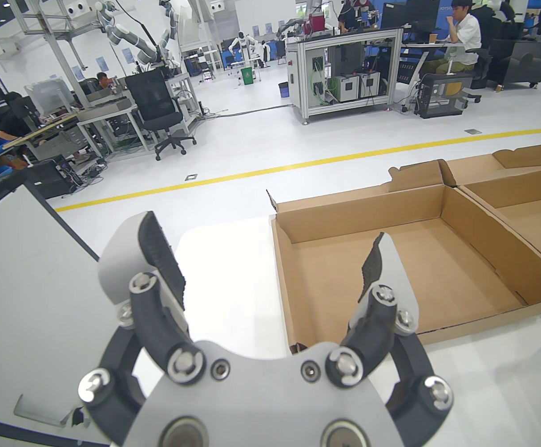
What's the camera depth reading for the surface at (x=341, y=49) in meters? Leave out the unit.
2.74
Estimate how far from the lens the surface at (x=233, y=361) is. Answer in meters. Leave out the unit.
0.06
Is the surface at (x=186, y=47) located more distant from the camera compared to the surface at (x=344, y=178)? Return a boolean.
True
depth from camera for the surface at (x=122, y=98)
Answer in meters. Leave out the unit.
3.02
How far into the scene is the surface at (x=419, y=36), counting from the camera in meters? Leave out the unit.
2.36
Where along the depth axis is the surface at (x=254, y=80), counting from the camera in meters? Leave out the unit.
5.45
